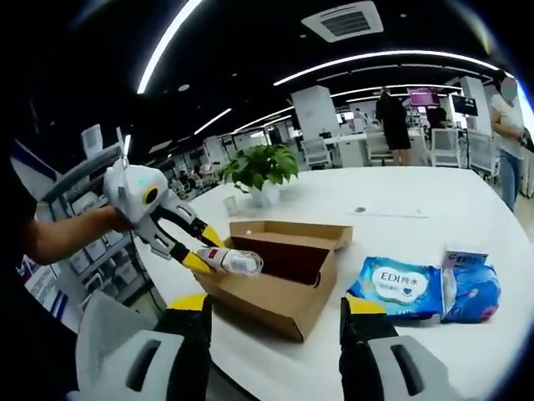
If the plant and the blue packet seen at (406, 288) swapped places, which one would move leftward in the picture, the blue packet seen at (406, 288) or the plant? The blue packet
With only the camera's flash as light, would the plant receive less flash light than the blue packet seen at (406, 288)? Yes
Is the plant's center x pixel coordinate less than the blue packet seen at (406, 288)'s? Yes
To make 'the blue packet seen at (406, 288) is ___ the camera than the plant' false, which would you put in the blank, farther from or closer to? Farther from
